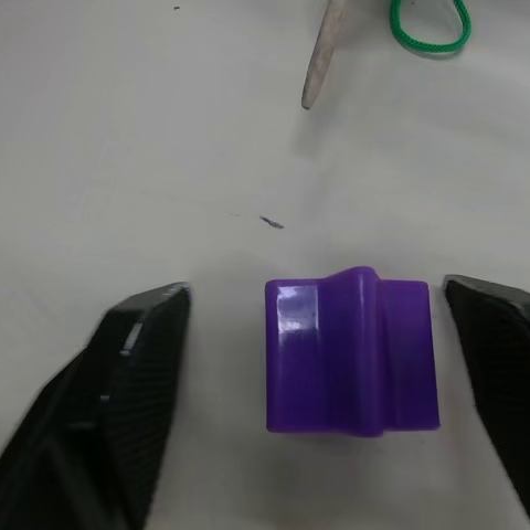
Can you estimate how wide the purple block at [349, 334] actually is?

3.3 cm wide.

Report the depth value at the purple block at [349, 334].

About 7.8 cm.

